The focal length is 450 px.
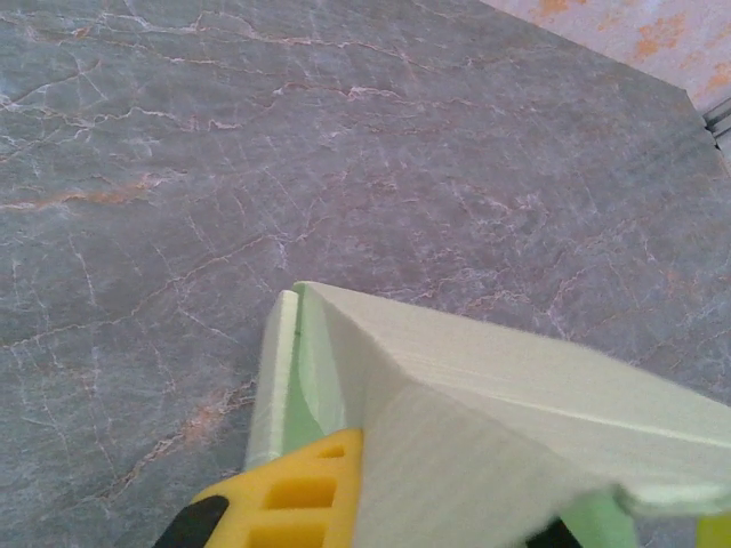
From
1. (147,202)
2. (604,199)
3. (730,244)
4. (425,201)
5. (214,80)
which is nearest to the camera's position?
(147,202)

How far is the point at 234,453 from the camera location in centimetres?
16.7

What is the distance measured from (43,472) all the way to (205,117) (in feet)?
0.54

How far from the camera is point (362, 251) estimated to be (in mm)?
231

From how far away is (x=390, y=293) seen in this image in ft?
0.75

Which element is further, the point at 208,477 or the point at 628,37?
the point at 628,37

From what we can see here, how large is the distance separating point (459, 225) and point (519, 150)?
0.342ft

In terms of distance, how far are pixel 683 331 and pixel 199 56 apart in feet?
1.23

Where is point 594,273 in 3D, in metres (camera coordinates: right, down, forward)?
(0.164, -0.001, 0.312)

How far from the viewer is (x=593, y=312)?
0.29m

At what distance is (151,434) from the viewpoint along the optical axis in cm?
15.8

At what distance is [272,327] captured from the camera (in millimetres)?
184

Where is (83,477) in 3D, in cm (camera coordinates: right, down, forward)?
(-9.0, 6.6, 14.5)

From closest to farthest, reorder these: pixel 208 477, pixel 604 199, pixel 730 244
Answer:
pixel 208 477 < pixel 604 199 < pixel 730 244

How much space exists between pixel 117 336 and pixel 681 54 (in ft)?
2.01

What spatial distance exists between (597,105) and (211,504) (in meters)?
0.47

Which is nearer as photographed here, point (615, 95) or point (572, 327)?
point (572, 327)

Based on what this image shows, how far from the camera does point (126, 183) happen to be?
19.0 cm

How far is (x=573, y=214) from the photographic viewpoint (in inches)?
12.97

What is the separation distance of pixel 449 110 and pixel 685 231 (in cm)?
25.7

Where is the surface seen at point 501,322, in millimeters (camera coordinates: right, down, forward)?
(81, 27, 255)

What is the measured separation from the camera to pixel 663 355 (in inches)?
12.19
